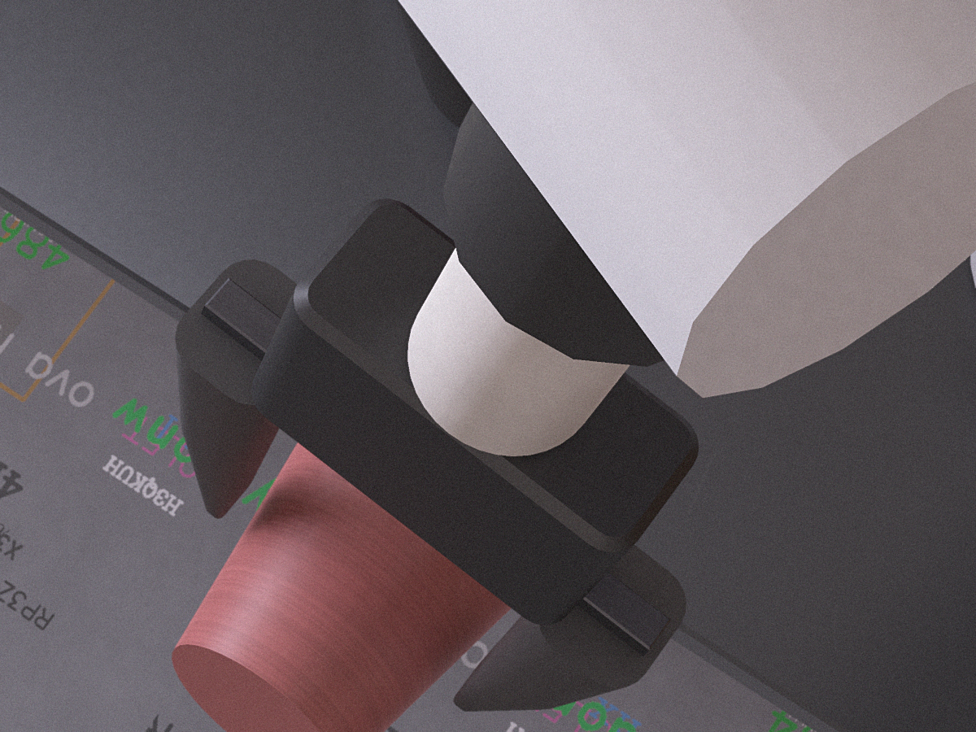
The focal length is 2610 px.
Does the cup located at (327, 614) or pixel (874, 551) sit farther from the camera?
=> Pixel (874, 551)
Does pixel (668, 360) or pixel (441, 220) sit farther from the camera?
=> Pixel (441, 220)
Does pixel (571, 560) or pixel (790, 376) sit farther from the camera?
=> Pixel (790, 376)
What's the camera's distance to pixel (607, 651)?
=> 61.8 centimeters
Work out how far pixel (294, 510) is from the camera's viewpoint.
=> 69.9 centimeters
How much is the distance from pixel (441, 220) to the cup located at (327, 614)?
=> 28.1 centimeters
